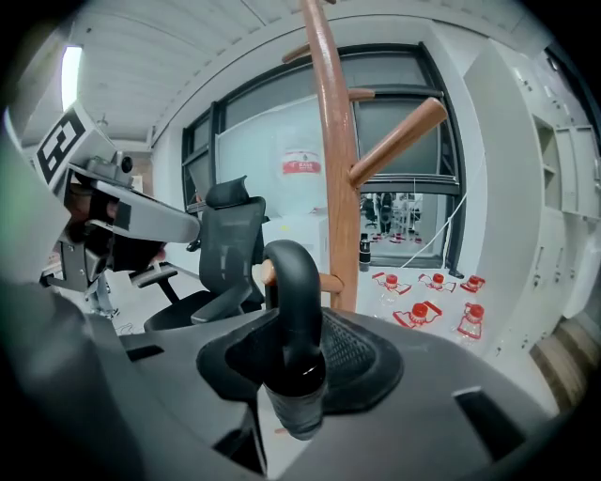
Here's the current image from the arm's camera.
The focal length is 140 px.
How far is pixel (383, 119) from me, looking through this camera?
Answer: ~92.6 cm
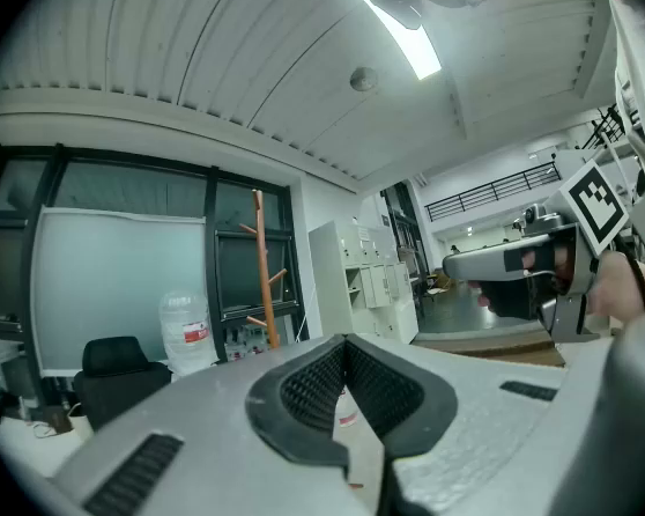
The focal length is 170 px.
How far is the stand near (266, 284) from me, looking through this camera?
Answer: ~69.1 cm
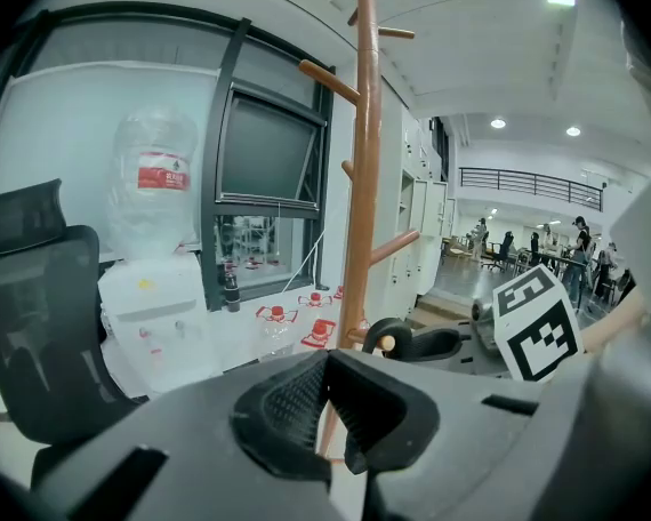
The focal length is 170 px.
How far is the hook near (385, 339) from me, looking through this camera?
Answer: ~16.6 cm
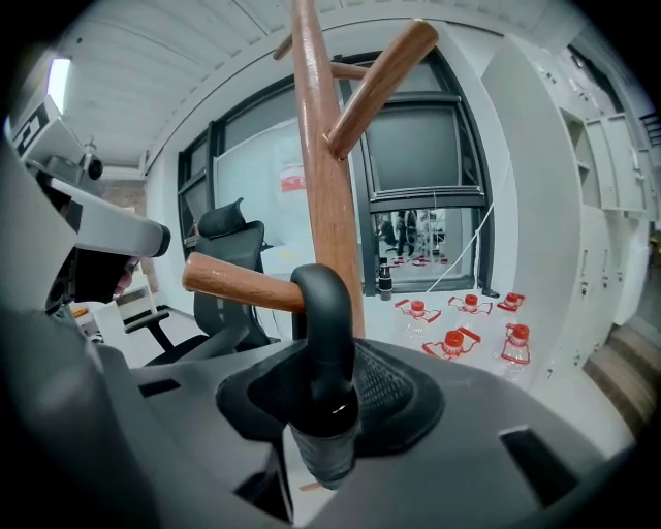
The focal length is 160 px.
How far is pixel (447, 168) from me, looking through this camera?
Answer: ~99.9 cm
